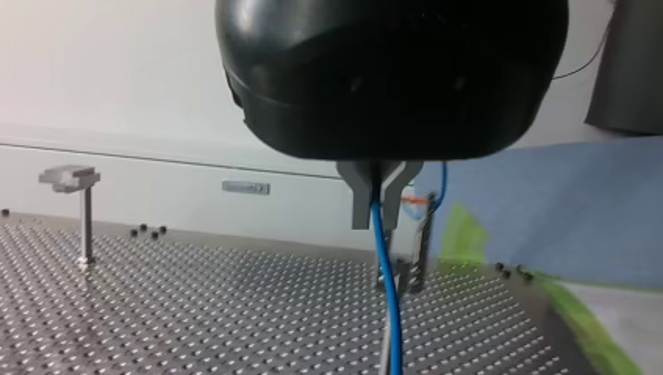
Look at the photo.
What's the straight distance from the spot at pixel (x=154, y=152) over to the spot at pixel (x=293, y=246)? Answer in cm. A string stretched from the spot at pixel (x=154, y=152) to the spot at pixel (x=293, y=246) would measure 65.8 cm.
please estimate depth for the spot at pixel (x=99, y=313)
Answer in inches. From the lens, the spot at pixel (x=99, y=313) is about 17.5 in away.
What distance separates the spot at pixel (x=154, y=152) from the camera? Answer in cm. The spot at pixel (x=154, y=152) has a depth from the camera of 118.8 cm.
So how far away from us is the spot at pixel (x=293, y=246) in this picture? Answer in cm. The spot at pixel (x=293, y=246) appears at a camera distance of 69.4 cm.
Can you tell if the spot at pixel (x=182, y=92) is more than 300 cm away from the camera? no
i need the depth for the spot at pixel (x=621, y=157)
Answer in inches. Along the camera's viewing axis, the spot at pixel (x=621, y=157) is 40.9 in out.
